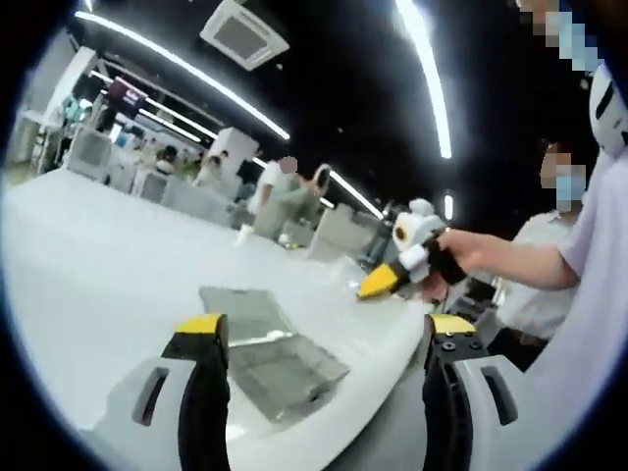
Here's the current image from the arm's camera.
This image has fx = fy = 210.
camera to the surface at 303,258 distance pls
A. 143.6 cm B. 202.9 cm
A
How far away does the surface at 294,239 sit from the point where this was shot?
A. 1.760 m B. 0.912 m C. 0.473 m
A
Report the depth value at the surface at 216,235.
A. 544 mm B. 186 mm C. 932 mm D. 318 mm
C
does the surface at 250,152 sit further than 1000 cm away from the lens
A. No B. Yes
A
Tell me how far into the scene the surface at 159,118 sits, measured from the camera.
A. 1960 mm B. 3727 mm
B
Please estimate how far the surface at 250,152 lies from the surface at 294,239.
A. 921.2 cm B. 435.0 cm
B
